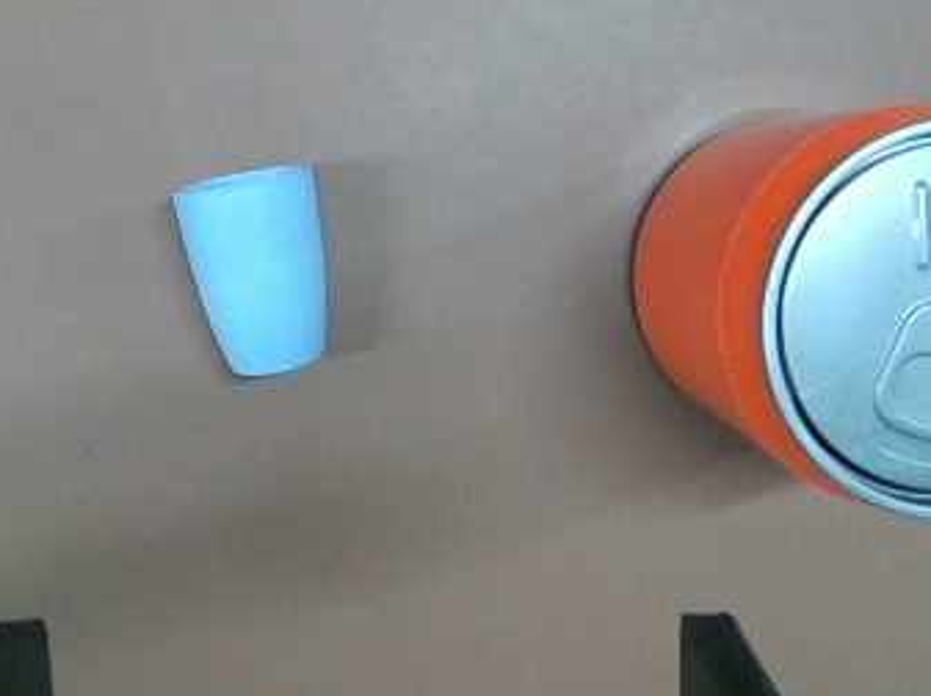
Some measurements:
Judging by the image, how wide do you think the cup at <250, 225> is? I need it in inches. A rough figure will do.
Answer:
The cup at <250, 225>: about 3 in.
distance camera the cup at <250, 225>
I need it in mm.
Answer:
558 mm from the camera.
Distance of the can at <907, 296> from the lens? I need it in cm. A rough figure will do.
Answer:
43 cm or so.
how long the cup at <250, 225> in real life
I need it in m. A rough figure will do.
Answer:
Approximately 0.11 m.
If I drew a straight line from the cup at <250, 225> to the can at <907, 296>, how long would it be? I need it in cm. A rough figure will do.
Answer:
Close to 32 cm.
